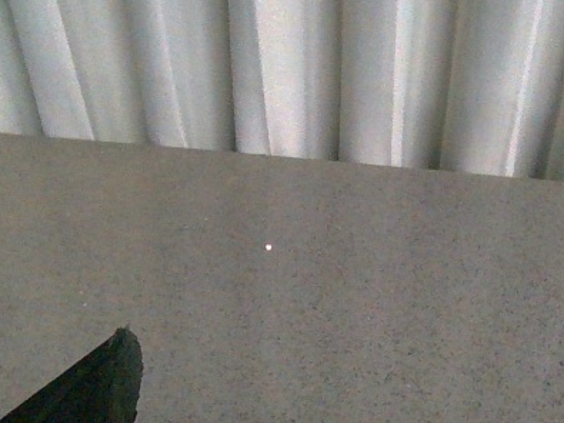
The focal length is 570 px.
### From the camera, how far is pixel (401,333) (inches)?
~18.0 inches

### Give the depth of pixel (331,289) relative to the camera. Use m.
~0.511 metres

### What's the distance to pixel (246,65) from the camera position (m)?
~0.690 metres

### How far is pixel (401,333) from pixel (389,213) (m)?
~0.200 metres

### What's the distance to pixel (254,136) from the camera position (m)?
~0.751 metres

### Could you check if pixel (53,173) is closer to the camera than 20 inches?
no

